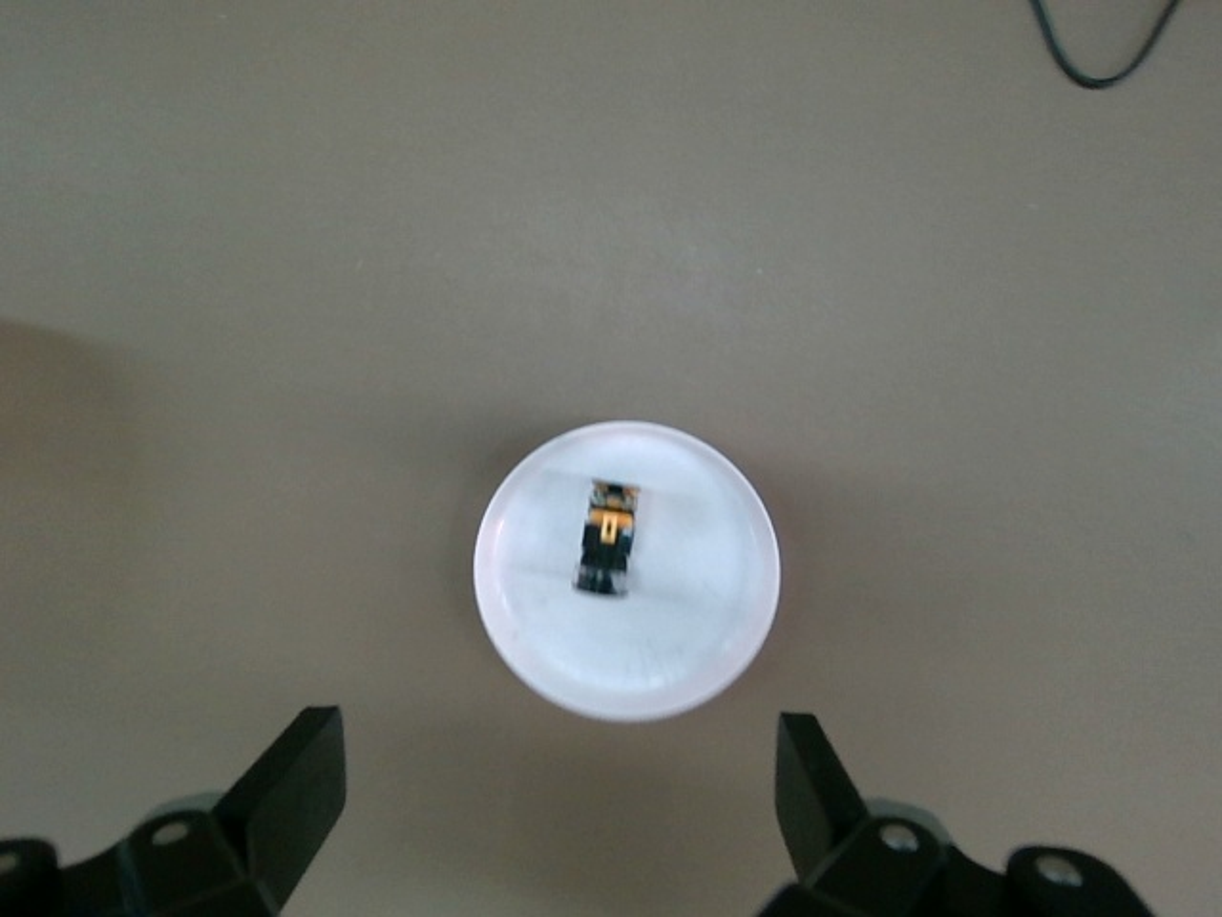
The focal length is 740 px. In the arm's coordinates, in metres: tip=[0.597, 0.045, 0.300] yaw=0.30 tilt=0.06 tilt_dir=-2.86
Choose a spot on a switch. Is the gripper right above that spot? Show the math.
Switch: pixel (611, 537)
Going straight down, the gripper lands at: (620, 505)
Offset right in the picture ~ -0.006 m
Offset up in the picture ~ -0.018 m
Picture right, in the arm's axes = (cos(yaw), sin(yaw)) = (cos(0.30), sin(0.30)) = (0.955, 0.296)
Picture up, in the arm's axes = (-sin(yaw), cos(yaw)) = (-0.296, 0.955)
Move = offset right * picture right + offset up * picture up = -0.006 * (0.955, 0.296) + (-0.018) * (-0.296, 0.955) = (0.000, -0.019) m
Target = tip + move = (0.597, 0.045) + (0.000, -0.019) = (0.597, 0.026) m
Distance to move = sqrt(0.000**2 + (-0.019)**2) = 0.019 m
Lined up (within 0.02 m)? 0.019 < 0.02, so yes
